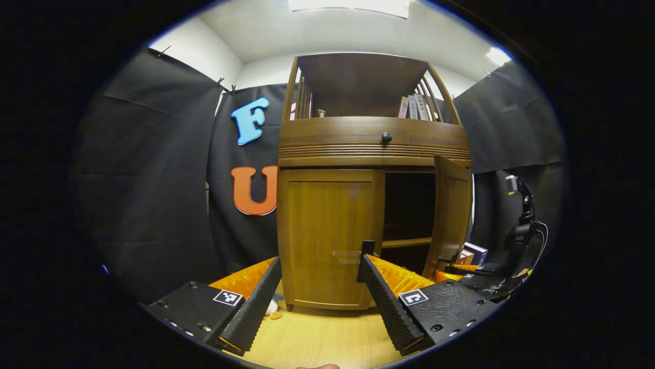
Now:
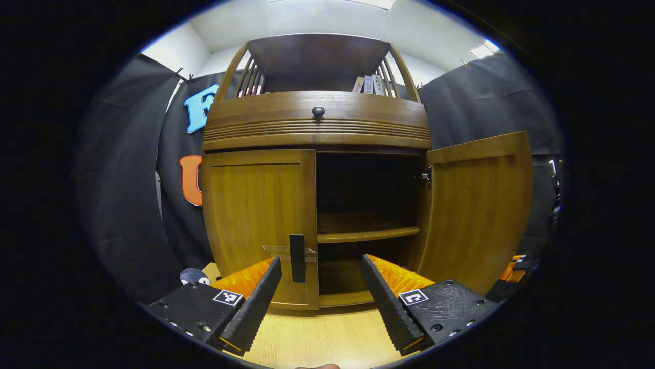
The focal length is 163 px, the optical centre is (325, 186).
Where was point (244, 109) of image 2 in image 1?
[317, 131]
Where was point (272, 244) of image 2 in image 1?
[342, 250]
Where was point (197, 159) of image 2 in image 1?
[250, 170]
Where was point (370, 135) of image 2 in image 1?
[426, 158]
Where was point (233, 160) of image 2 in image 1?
[311, 177]
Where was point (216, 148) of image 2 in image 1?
[294, 166]
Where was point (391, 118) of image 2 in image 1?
[442, 142]
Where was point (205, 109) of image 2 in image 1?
[256, 123]
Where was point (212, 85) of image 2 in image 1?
[259, 99]
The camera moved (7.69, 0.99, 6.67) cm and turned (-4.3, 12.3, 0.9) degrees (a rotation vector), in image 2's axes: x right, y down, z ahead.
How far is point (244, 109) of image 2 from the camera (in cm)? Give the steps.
Match in image 1: (317, 131)
Lens distortion: too large to triangulate
Depth by eye ≈ 29.5 cm
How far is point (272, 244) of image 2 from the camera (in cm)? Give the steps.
Match in image 1: (342, 250)
Lens distortion: too large to triangulate
Depth by eye ≈ 32.2 cm
